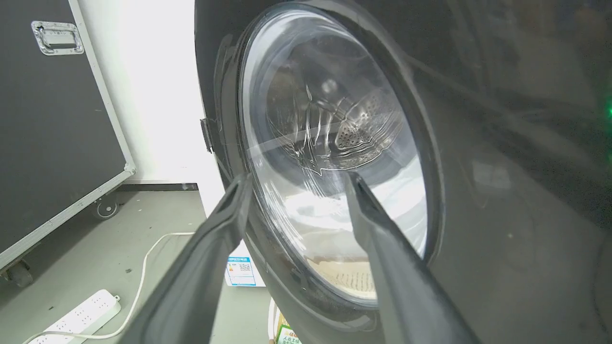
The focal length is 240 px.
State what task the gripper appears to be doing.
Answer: reaching toward a washing machine door
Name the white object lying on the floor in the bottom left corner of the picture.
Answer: a power strip
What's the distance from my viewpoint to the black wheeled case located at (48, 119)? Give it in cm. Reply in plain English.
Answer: I'd estimate 72.7 cm.
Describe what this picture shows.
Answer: Two dark gripper fingers point toward the round glass door of a dark front-loading washing machine, with a black wheeled case and a white power strip on the grey floor to the left.
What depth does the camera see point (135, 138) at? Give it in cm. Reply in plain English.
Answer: Looks like 107.0 cm.
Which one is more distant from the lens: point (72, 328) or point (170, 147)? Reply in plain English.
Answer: Looks like point (170, 147).
